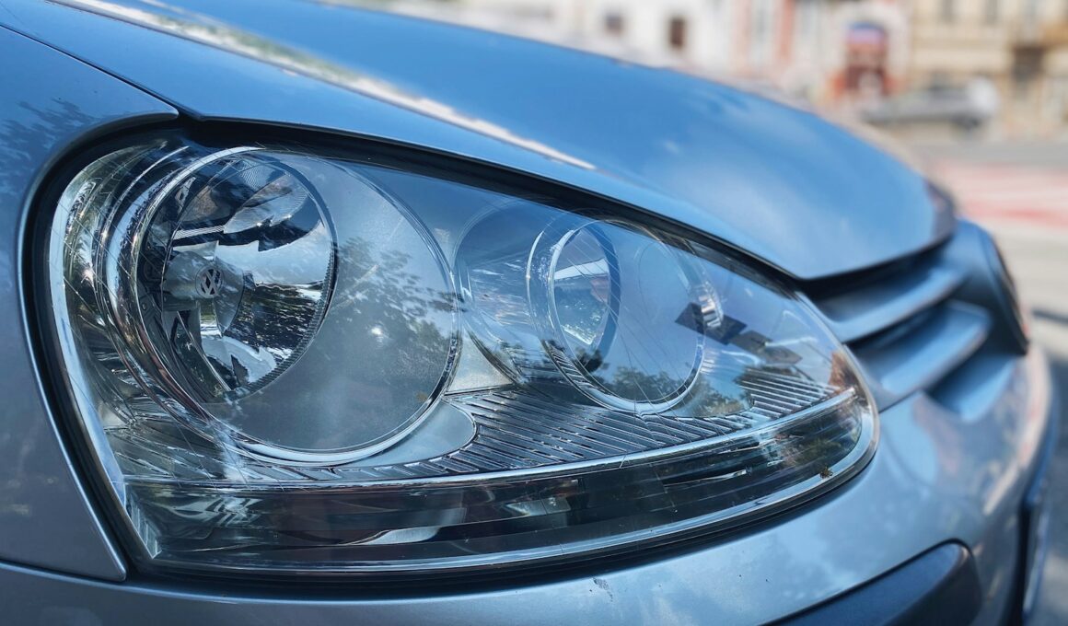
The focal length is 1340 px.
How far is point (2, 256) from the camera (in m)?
0.640
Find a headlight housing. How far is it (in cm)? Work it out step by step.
Position in the image: (424, 365)
Endpoints: (52, 314), (873, 423)
Apparent size = sqrt((873 - 52)^2 + (423 - 314)^2) = 828 px
True size ≈ 42.0 cm
Distance from the camera = focal length * true size / apparent size = 1340 * 42.0 / 828 = 68.0 cm
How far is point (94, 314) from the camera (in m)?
0.652
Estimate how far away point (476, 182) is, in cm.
72.3
